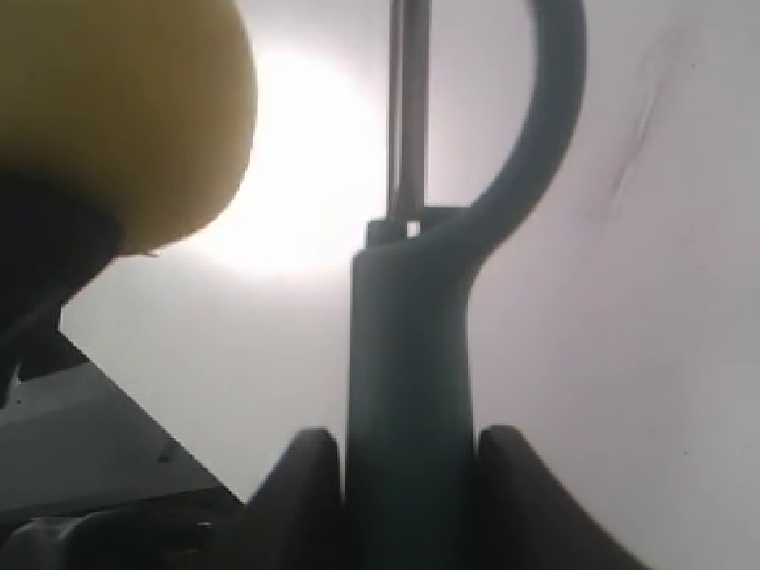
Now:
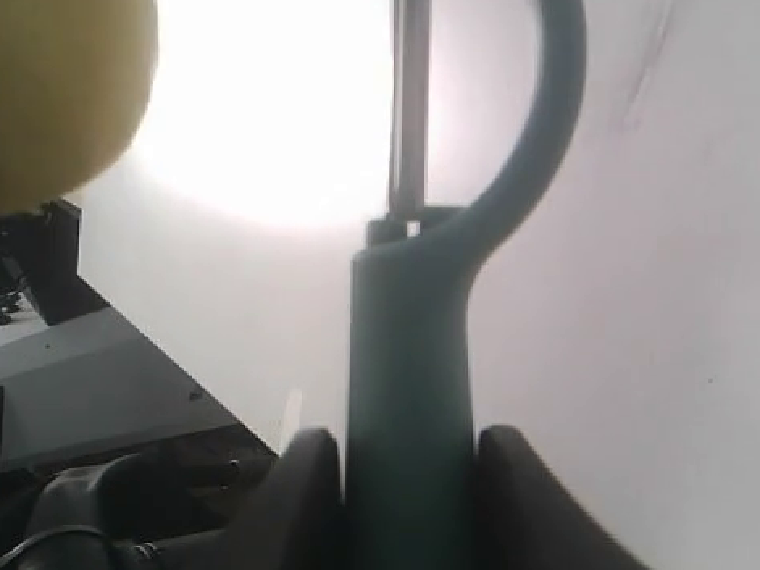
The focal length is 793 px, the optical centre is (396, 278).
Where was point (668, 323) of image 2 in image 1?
[645, 399]
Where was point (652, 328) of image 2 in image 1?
[630, 403]
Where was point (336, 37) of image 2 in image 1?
[335, 117]
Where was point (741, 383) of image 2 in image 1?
[712, 457]
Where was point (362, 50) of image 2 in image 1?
[360, 130]
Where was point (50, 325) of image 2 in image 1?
[23, 380]
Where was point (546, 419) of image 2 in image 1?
hidden
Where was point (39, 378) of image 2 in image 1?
[8, 434]
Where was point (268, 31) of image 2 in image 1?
[269, 107]
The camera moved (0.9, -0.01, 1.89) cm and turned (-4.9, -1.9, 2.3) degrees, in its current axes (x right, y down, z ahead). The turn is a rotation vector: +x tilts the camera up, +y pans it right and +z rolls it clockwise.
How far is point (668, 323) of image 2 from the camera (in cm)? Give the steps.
Match in image 1: (645, 399)
Lens distortion: small
Corrected for the turn = (645, 399) rotated by (4.9, 1.9, -2.3) degrees = (675, 321)
Parallax in x = 675 - 668 = 7 px, too small to triangulate
Depth ≈ 27.6 cm
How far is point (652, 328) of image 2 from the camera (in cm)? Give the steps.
Match in image 1: (630, 403)
Lens distortion: small
Corrected for the turn = (630, 403) rotated by (4.9, 1.9, -2.3) degrees = (660, 325)
Parallax in x = 660 - 652 = 8 px, too small to triangulate
Depth ≈ 28.1 cm
